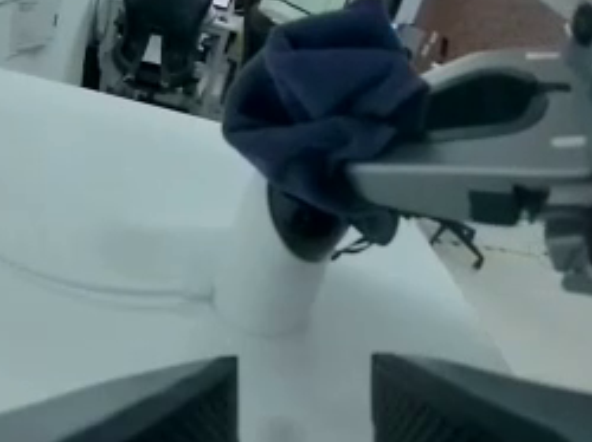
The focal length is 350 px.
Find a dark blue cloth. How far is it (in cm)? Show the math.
Pixel: (318, 114)
Opposite edges: (291, 195), (389, 22)
Apparent span = √((389 - 291)² + (195 - 22)²) = 199 px
True span ≈ 8.1 cm
Depth = focal length · true span / apparent span = 350 · 8.1 / 199 = 14.2 cm
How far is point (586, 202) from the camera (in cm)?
10.4
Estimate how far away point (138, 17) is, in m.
1.722
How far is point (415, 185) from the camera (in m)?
0.133
